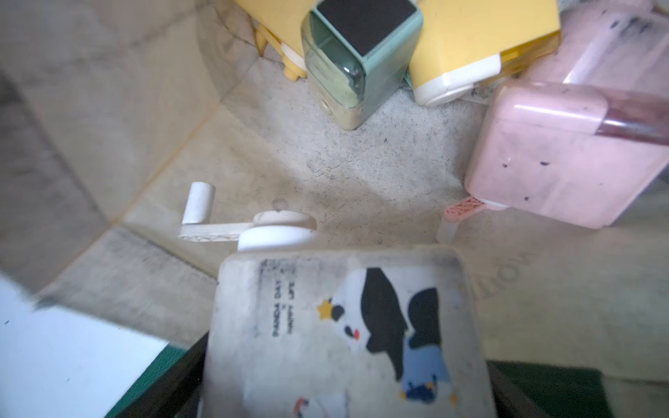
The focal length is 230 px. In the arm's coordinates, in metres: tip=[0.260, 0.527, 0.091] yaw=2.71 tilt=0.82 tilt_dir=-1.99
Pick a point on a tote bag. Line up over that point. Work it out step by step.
Tote bag: pixel (326, 170)
Where the gripper would land: (334, 323)
Gap right in the image ≈ -0.007 m
Gap up in the image ≈ 0.109 m
Image right, in the arm's axes = (cos(yaw), sin(yaw)) = (cos(2.71), sin(2.71)) = (-0.908, 0.418)
Image up, in the arm's axes = (-sin(yaw), cos(yaw)) = (-0.418, -0.908)
Move = gap right * image right + gap up * image up = -0.007 * (-0.908, 0.418) + 0.109 * (-0.418, -0.908) = (-0.039, -0.102) m
Goal = tip + move = (0.260, 0.527) + (-0.039, -0.102) = (0.221, 0.425) m
Distance to move = sqrt((-0.039)^2 + (-0.102)^2) = 0.109 m
Lined up to begin with (within 0.02 m)? 0.109 >= 0.02, so no
